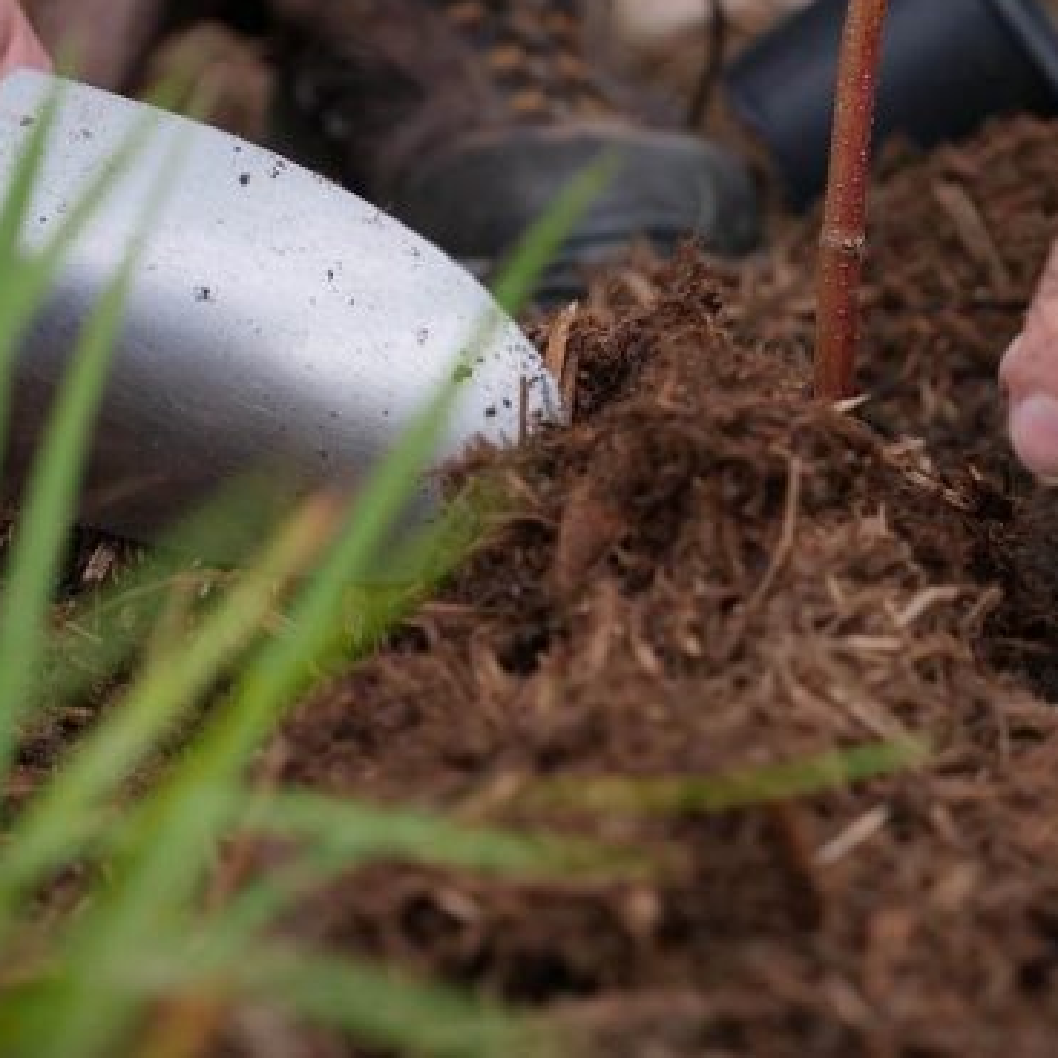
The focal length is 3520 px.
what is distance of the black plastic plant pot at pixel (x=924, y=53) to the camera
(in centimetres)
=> 113.2 cm
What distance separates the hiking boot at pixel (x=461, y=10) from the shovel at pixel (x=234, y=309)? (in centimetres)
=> 37.6 cm
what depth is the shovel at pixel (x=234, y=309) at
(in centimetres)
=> 76.0 cm
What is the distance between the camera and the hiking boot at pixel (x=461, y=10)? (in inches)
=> 44.2 in
